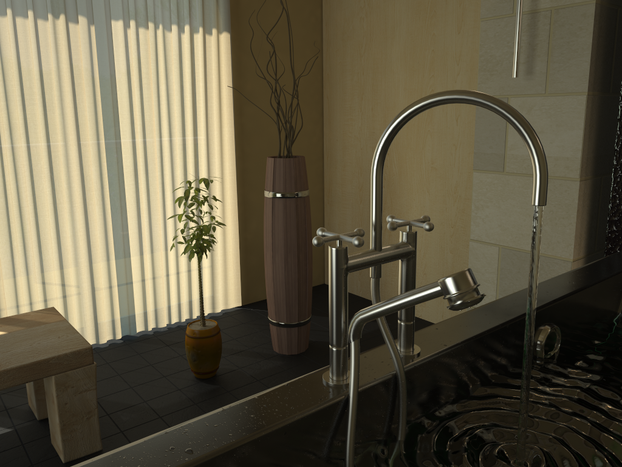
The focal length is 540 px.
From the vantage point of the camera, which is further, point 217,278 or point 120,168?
point 217,278

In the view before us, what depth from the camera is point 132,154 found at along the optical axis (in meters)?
2.77

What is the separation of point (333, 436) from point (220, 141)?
8.04ft

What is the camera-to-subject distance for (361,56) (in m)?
3.22

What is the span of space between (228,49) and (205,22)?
0.62ft

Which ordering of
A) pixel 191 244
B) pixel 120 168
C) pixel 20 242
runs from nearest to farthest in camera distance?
1. pixel 191 244
2. pixel 20 242
3. pixel 120 168

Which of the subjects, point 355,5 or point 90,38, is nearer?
point 90,38

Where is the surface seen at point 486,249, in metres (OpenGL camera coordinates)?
(0.76, -0.10, -2.34)

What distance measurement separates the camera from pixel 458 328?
108 cm

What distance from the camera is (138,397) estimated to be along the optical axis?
230 cm

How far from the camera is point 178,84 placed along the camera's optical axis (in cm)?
287

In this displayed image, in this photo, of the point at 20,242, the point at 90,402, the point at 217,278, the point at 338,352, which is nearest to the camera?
the point at 338,352

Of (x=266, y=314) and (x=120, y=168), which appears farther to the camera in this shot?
(x=266, y=314)

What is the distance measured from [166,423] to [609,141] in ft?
6.71

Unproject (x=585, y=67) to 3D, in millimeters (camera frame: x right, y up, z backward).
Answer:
(977, 560, -1919)

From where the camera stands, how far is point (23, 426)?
2096 mm

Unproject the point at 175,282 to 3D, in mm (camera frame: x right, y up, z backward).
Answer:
(-762, -322, -3035)

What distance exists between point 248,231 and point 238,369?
1.02 metres

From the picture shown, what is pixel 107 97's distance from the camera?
2654 millimetres

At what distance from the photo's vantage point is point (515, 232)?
222 cm

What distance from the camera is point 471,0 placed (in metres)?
2.60

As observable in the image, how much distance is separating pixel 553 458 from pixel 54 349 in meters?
1.60

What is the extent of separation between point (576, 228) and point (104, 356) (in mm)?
2240
